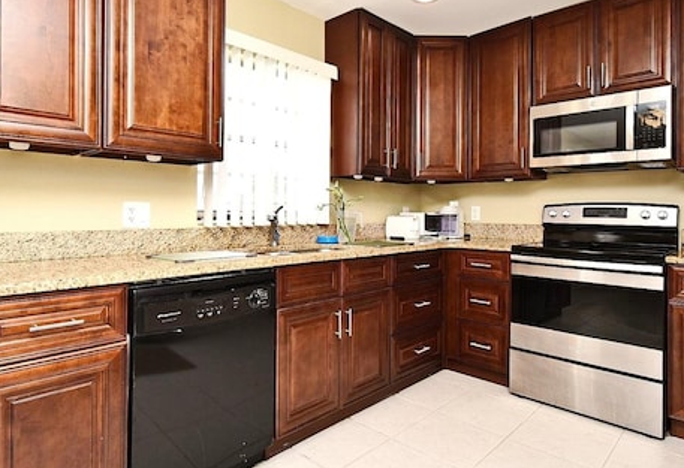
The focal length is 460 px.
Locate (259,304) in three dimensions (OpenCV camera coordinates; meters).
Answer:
(-0.36, 0.30, 1.98)

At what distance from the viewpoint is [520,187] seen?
3.53 metres

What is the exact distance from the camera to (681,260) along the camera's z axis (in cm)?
226

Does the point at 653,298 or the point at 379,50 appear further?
the point at 379,50

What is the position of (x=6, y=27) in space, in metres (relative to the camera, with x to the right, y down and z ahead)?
(-1.14, -0.70, 1.53)

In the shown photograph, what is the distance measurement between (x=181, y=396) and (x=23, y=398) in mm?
514

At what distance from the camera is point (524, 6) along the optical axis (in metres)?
2.94

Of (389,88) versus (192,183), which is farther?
(389,88)

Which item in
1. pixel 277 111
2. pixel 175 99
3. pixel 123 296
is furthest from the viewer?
pixel 277 111

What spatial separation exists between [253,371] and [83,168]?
1189 mm

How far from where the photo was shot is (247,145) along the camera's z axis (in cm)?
262

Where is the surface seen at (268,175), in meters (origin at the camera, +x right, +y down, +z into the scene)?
(-0.44, -0.35, 2.73)

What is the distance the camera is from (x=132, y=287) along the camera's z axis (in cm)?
158

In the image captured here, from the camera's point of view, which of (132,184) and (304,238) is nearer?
(132,184)

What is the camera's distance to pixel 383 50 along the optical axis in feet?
10.3

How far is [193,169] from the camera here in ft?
7.98

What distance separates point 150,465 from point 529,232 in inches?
114

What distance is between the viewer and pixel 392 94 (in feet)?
10.6

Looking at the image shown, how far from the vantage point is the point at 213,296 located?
1790mm

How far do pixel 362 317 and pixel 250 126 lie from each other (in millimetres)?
1263

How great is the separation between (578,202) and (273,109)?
219cm

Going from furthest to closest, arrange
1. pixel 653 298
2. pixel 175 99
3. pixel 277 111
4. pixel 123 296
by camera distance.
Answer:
pixel 277 111, pixel 653 298, pixel 175 99, pixel 123 296

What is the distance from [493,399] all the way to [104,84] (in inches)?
104
